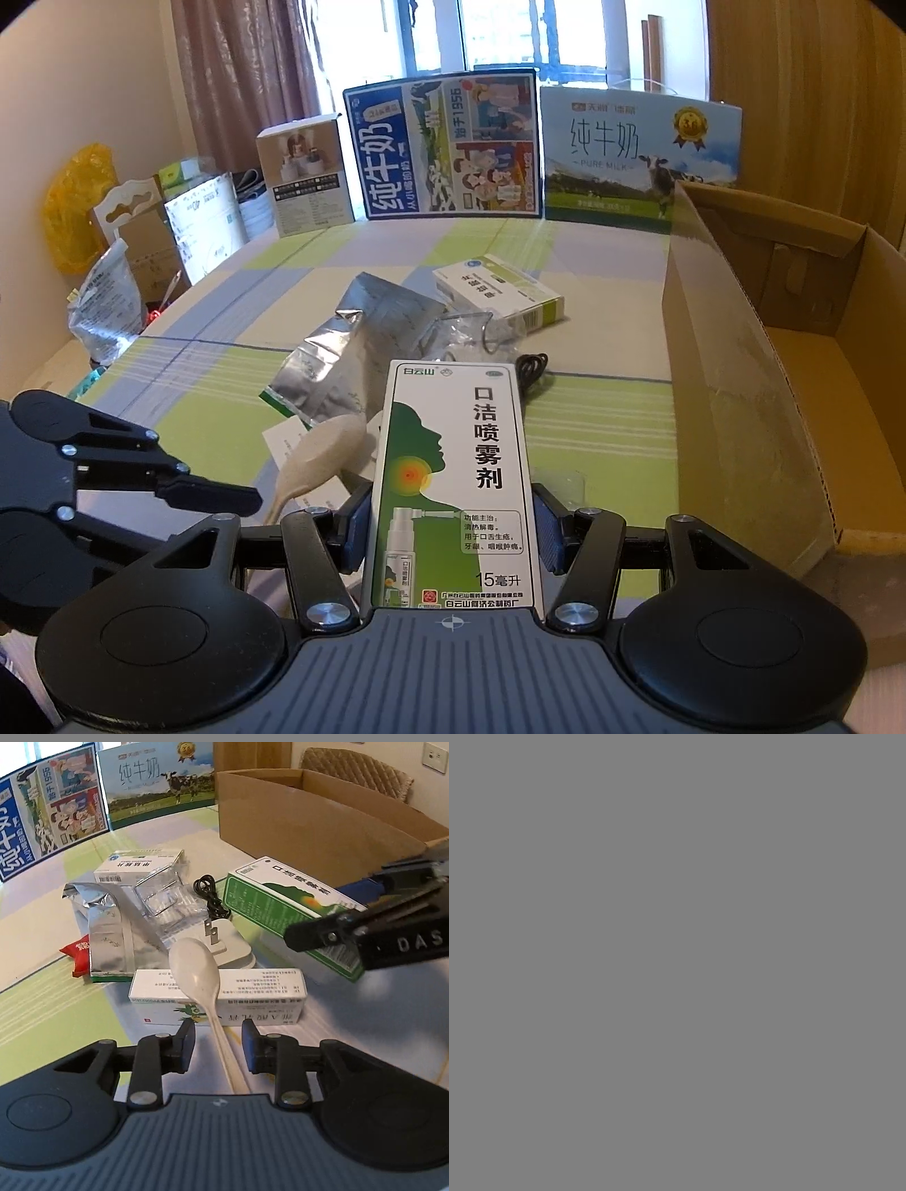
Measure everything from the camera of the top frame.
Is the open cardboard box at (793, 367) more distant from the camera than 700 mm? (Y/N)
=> N
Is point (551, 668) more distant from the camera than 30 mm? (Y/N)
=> Y
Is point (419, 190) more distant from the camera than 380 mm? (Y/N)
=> Y
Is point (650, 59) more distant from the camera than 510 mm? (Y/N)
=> Y
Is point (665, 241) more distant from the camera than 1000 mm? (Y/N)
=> N
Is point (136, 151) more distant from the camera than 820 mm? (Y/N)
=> Y
